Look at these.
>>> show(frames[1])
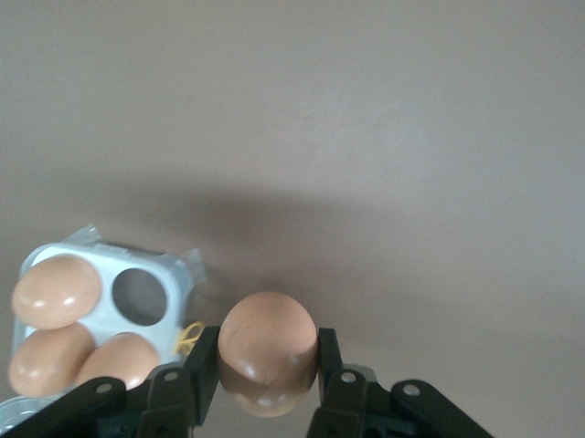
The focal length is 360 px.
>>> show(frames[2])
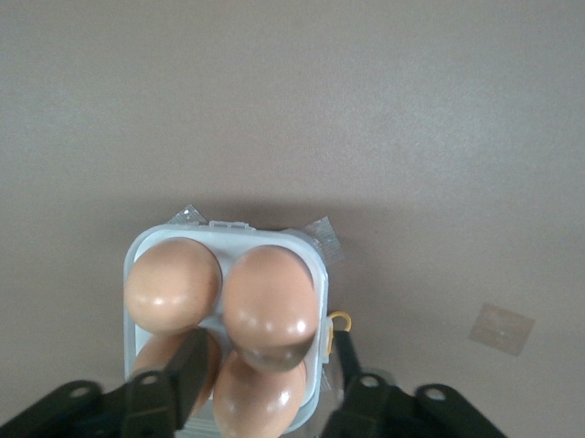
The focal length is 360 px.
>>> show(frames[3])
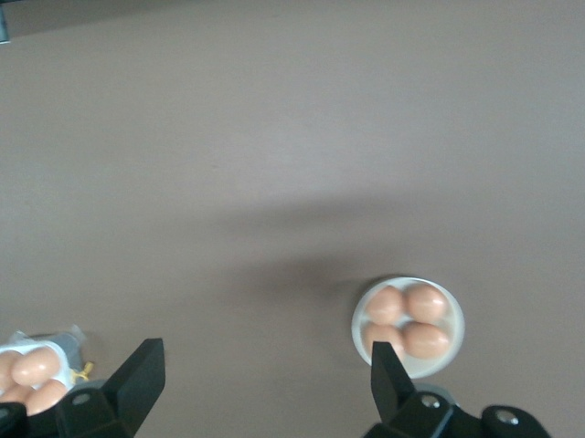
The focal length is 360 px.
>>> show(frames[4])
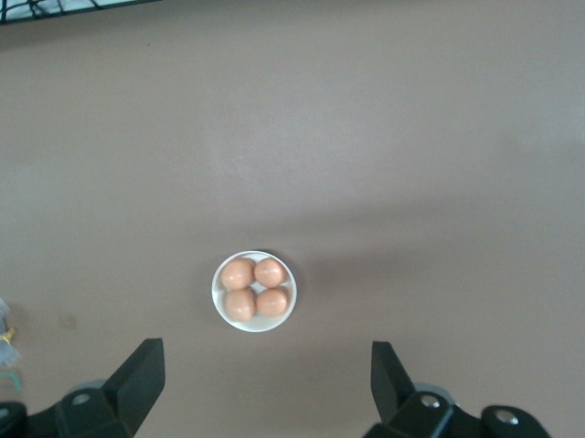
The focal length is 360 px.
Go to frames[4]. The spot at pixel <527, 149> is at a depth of 20.1 in.
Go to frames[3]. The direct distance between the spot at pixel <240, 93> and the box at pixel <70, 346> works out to 15.2 in.
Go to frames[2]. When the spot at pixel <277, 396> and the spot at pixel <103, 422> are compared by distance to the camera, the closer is the spot at pixel <103, 422>.
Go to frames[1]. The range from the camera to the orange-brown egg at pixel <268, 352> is 5.3 in.
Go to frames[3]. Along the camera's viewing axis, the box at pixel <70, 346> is 17.7 in out.
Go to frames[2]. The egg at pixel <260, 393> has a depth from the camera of 5.7 in.
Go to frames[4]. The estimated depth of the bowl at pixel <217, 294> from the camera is 20.2 in.
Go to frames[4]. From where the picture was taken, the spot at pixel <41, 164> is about 21.2 in away.
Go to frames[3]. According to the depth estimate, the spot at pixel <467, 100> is 16.2 in from the camera.
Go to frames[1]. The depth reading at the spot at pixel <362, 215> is 9.8 in.
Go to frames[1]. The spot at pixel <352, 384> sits 4.4 in from the camera.
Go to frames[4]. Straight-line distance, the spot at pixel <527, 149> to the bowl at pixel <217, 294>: 19.7 in.
